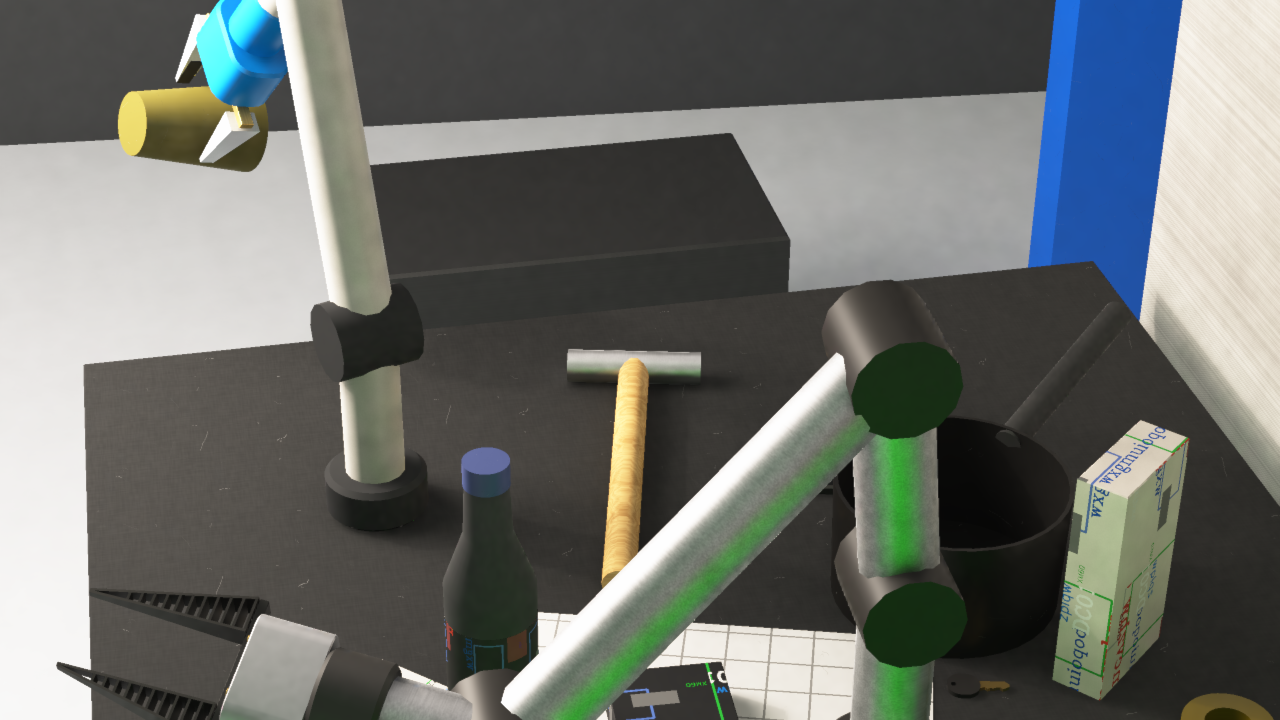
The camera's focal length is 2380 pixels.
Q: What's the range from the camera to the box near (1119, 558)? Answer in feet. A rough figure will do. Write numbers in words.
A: five feet
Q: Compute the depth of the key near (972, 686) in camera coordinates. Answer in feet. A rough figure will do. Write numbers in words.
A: five feet
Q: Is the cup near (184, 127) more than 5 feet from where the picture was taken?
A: yes
